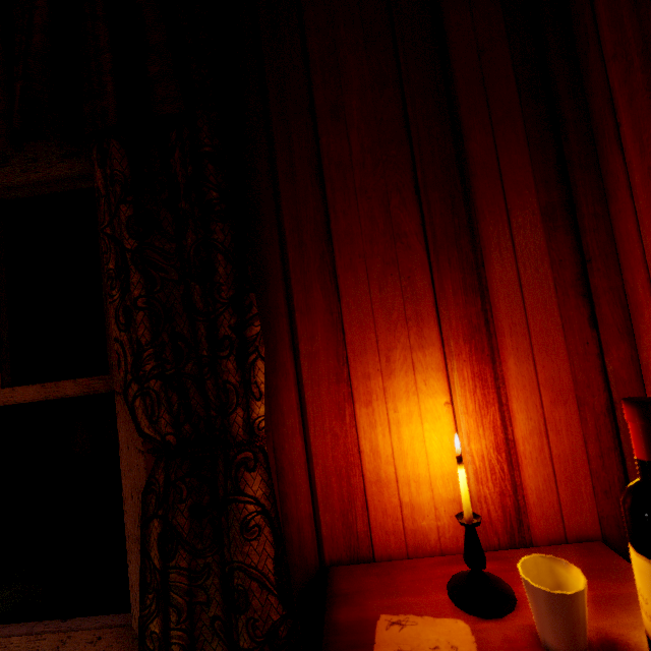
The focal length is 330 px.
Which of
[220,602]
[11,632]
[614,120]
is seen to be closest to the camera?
[220,602]

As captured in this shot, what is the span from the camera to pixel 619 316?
98cm

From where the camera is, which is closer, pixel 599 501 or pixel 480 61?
pixel 599 501

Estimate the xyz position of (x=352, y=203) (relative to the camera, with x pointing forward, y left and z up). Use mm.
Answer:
(1055, -87, 394)

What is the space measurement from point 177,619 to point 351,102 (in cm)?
158

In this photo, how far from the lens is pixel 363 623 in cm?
75

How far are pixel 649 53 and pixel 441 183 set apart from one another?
0.55 m

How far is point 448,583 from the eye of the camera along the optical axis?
32.7 inches

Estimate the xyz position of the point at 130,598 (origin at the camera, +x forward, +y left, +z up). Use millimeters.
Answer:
(991, 593, -832)

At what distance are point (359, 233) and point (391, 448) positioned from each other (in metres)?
0.68

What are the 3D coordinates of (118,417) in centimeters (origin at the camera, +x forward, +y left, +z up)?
(103, 66, -29)

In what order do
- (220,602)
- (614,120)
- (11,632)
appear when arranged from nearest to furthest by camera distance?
(220,602) → (614,120) → (11,632)

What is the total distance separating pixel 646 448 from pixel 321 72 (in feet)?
4.32

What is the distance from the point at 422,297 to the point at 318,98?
0.75 m

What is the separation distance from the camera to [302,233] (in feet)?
3.47

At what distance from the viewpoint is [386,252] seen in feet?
3.40

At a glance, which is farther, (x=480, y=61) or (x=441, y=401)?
(x=480, y=61)

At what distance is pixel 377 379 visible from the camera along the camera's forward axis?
1011 millimetres

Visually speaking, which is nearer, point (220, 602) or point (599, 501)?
point (220, 602)

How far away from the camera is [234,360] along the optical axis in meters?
0.87

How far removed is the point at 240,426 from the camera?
34.9 inches

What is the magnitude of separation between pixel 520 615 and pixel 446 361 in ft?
1.98

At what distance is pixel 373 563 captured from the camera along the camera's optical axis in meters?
0.95
